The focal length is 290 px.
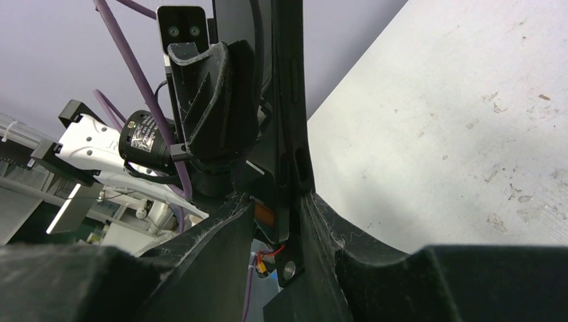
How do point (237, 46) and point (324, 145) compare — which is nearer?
point (237, 46)

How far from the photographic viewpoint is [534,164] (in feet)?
0.910

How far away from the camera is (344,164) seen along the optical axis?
0.516 meters

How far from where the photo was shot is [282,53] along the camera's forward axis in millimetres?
110

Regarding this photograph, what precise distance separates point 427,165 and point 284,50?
0.326 m

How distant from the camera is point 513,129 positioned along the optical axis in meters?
0.307

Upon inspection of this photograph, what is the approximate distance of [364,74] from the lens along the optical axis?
23.72 inches

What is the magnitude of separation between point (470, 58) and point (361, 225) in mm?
274

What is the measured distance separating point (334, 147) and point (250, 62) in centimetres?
44.4

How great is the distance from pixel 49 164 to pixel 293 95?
0.396 metres

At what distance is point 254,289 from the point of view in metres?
0.556

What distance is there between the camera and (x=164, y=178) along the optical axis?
1.073 feet

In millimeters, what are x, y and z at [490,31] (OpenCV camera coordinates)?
(278, -175, 391)

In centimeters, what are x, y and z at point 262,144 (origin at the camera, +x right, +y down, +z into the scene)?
(-1.0, -0.8, 13.7)

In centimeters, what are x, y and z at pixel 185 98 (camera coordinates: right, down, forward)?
(-7.1, -4.5, 21.0)

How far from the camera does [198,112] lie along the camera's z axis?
187 mm

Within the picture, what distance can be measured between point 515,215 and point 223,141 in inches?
10.80

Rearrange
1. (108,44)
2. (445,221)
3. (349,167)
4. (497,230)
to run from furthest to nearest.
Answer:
(108,44) → (349,167) → (445,221) → (497,230)

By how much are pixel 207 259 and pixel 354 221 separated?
1.298 ft

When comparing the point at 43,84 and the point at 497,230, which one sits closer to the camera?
the point at 497,230

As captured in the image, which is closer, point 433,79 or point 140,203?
point 433,79

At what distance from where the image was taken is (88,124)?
0.382 meters

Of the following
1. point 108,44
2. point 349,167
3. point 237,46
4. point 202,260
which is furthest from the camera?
point 108,44
